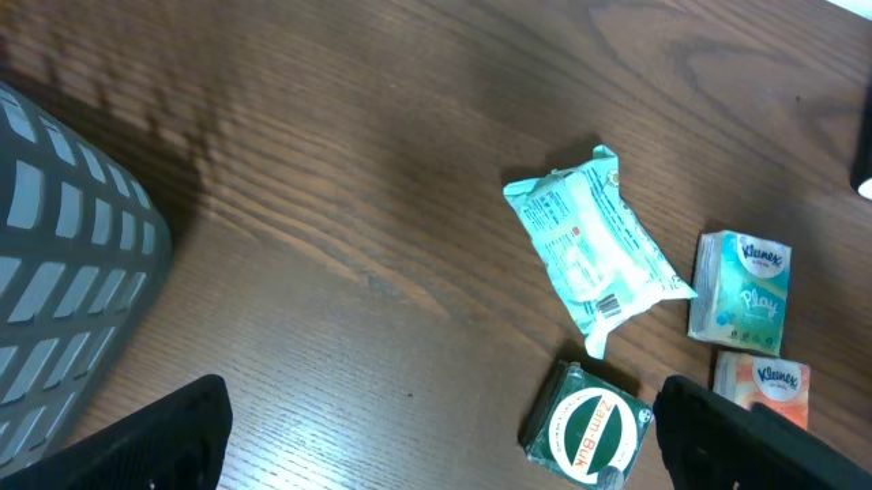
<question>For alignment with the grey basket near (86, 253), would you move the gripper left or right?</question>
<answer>Left.</answer>
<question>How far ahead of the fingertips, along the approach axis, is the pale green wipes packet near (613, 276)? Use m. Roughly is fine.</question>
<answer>Roughly 0.17 m.</answer>
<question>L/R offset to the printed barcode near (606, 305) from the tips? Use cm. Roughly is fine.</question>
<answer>10 cm right.</answer>
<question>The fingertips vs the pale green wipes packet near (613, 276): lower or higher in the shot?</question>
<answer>Lower.</answer>
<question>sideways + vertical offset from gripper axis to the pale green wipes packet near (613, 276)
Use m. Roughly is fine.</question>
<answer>0.11 m right / 0.06 m down.</answer>
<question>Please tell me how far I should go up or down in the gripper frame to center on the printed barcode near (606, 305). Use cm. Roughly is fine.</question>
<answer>8 cm down.</answer>
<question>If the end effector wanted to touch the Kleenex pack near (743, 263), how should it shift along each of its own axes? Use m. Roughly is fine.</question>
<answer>0.20 m right / 0.06 m down / 0.18 m forward.</answer>
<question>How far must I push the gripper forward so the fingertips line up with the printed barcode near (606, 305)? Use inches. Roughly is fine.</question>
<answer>Roughly 6 in.</answer>
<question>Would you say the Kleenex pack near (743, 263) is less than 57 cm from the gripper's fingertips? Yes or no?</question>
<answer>Yes.</answer>
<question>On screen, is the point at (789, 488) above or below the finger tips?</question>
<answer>Below.</answer>
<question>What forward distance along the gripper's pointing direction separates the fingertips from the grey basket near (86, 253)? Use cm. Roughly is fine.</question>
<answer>Roughly 9 cm.</answer>
